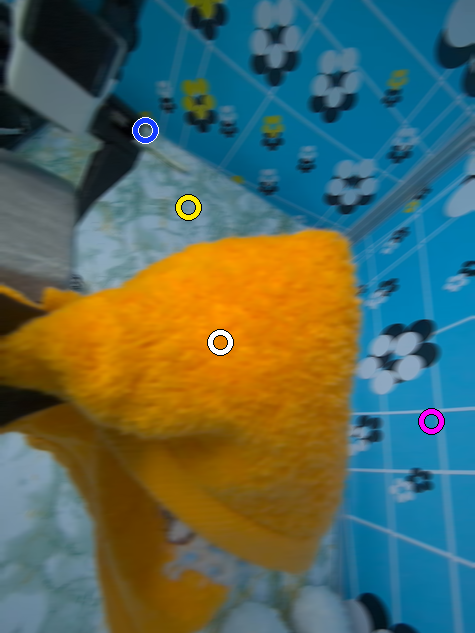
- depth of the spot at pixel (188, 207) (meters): 0.638
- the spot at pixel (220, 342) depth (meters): 0.052
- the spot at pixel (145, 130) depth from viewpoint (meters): 0.687
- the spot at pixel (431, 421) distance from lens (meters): 0.432
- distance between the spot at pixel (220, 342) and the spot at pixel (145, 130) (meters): 0.797
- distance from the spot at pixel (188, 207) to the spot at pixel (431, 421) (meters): 0.627
